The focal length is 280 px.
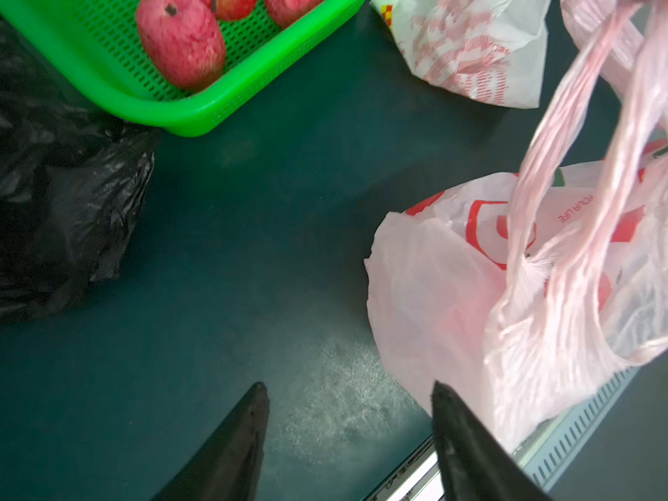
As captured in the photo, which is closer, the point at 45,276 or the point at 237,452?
the point at 237,452

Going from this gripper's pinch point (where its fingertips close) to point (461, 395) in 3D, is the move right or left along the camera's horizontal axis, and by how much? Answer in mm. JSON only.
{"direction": "right", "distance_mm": 69}

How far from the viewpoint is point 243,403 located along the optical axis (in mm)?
86

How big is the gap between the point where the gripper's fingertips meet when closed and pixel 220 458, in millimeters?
44

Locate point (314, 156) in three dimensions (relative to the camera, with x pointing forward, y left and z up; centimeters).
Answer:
(32.7, 2.1, 10.3)

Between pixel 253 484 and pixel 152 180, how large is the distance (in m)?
0.285

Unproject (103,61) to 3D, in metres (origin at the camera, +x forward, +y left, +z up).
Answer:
(0.290, 0.228, 0.177)

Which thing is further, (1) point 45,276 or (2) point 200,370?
(2) point 200,370

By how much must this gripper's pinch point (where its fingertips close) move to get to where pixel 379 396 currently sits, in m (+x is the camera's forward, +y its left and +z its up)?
(0.210, -0.044, -0.100)

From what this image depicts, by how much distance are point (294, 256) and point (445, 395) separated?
23.8 centimetres

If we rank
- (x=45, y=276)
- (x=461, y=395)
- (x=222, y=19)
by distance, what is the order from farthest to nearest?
(x=222, y=19) → (x=45, y=276) → (x=461, y=395)

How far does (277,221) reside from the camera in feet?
1.013

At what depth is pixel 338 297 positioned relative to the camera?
0.311m

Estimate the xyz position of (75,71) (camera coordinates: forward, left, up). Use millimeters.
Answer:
(198, 173, 114)

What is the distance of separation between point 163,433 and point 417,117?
426 millimetres

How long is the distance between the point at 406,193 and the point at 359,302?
140 mm

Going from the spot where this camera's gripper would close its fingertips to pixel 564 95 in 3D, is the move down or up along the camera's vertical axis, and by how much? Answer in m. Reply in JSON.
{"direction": "up", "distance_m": 0.110}

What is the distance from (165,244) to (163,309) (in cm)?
5.8

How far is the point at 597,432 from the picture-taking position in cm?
35.4

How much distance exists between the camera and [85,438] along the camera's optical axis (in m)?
0.252

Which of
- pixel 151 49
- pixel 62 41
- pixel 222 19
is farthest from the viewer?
pixel 222 19

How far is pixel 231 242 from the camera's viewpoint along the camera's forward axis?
0.296 m

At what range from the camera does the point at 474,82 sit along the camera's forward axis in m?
0.324

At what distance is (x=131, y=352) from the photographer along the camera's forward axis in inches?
10.47

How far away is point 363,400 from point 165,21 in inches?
15.03

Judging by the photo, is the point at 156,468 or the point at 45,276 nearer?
the point at 45,276

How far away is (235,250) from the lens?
0.971 feet
